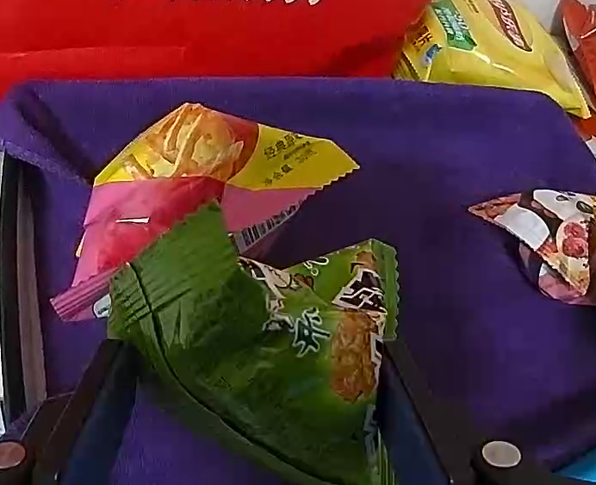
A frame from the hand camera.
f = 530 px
> Quick one: point column 28, row 335 nearer the lens than point column 207, row 366?
no
> Give me the depth of point column 163, row 77. (Unit: mm) A rough figure will do. Reply in plain English.
Depth: 231 millimetres.
> From the camera, how far is point column 167, row 382? (Unit: mm) A rough figure will do. Reply in plain English.
Estimated at 104 millimetres.
